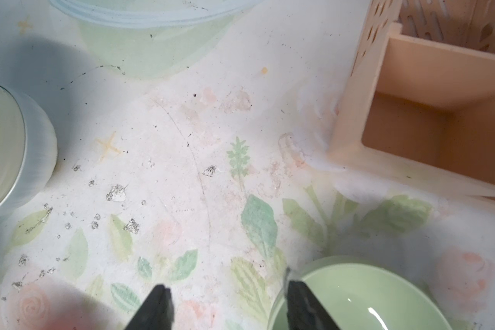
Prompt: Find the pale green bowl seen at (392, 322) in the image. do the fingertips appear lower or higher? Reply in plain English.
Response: The fingertips are higher in the image.

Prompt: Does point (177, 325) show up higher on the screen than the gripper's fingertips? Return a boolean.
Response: False.

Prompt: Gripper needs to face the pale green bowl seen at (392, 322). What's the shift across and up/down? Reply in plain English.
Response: 13.7 centimeters right and 12.4 centimeters down, then it's aligned.

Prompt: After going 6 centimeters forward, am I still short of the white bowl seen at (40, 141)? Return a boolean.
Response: True

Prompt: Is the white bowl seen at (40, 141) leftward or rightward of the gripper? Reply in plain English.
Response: Hmm, left.

